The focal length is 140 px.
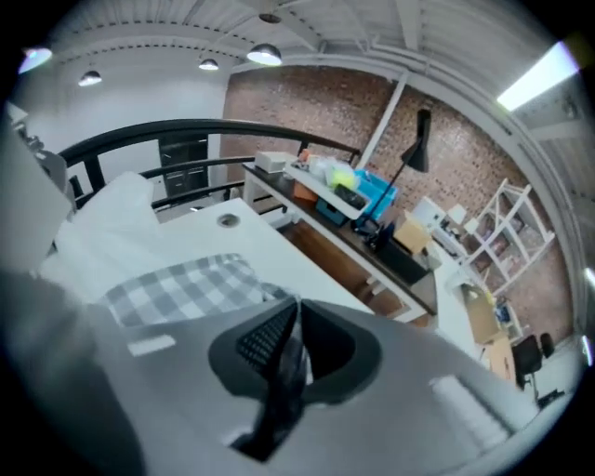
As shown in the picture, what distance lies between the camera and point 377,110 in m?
1.71

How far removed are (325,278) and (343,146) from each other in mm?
1906

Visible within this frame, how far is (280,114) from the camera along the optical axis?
286.8cm

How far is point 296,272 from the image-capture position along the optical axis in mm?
333

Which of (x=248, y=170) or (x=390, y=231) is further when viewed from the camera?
(x=248, y=170)

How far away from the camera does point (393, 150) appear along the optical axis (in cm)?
184.0

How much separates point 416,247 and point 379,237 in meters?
0.16

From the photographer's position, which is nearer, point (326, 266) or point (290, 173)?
point (290, 173)

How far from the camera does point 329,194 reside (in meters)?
0.50

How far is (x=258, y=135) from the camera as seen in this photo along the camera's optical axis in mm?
765

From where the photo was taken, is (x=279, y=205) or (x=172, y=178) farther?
(x=172, y=178)

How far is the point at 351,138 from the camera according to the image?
7.183 feet

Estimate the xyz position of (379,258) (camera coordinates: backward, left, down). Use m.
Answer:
(-0.479, -0.302, 0.103)

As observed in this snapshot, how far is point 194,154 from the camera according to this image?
4.46 m

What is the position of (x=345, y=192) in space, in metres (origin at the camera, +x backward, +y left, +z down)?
(-0.521, -0.179, -0.151)

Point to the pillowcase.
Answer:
(186,288)

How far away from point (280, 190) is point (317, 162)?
217 millimetres

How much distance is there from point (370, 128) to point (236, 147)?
4490mm
